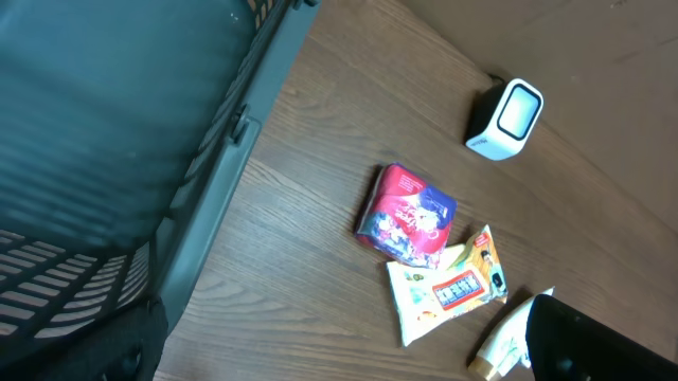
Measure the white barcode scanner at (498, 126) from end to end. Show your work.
True span ≈ 13.9 cm
Edge pixels: (484, 156), (522, 81)
Apparent span = √((522 - 484)² + (156 - 81)²) = 84 px
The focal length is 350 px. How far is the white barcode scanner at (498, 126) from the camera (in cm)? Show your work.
Depth = focal length × true span / apparent span = 350 × 13.9 / 84 = 57.9 cm
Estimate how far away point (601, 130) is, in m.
0.687
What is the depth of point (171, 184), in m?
0.398
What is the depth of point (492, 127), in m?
0.575
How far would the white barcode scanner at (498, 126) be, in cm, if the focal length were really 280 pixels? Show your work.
Depth = focal length × true span / apparent span = 280 × 13.9 / 84 = 46.3 cm
